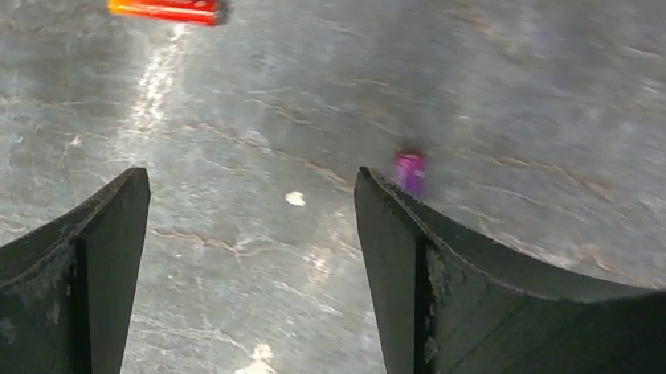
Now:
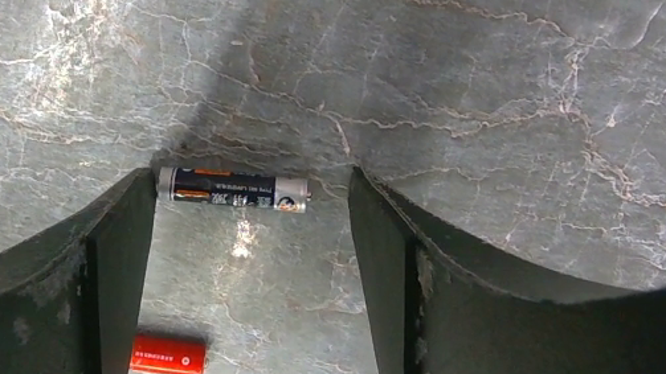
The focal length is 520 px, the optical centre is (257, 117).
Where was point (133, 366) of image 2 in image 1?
[157, 11]
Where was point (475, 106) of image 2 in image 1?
out of view
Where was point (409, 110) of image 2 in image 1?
out of view
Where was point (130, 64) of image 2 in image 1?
out of view
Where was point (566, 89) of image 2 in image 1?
out of view
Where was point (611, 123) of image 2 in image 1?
out of view
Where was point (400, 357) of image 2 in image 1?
on the gripper
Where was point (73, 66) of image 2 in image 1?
out of view
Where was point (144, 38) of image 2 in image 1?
out of view
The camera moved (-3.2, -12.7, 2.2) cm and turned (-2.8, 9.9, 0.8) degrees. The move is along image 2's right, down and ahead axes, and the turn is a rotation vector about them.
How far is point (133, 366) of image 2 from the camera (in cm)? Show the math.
Match in image 1: (157, 11)
Lens distortion: small
Without the rotation = (157, 11) rotated by (2.8, -9.9, -0.8) degrees = (56, -20)
Shift in y = -20 - 366 = -386 px
Pixels from centre = -20 - 117 = -137 px
Depth = (focal length * move down - pixels from centre * move ahead) / shift = (520 * (-12.7) - (-137) * 2.2) / (-386) = (-6604 - (-301.4)) / (-386) = -6302.6 / (-386) = 16.3 cm
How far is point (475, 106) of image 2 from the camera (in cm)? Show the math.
Match in image 1: out of view, so can't triangulate
Estimated depth: about 14.5 cm
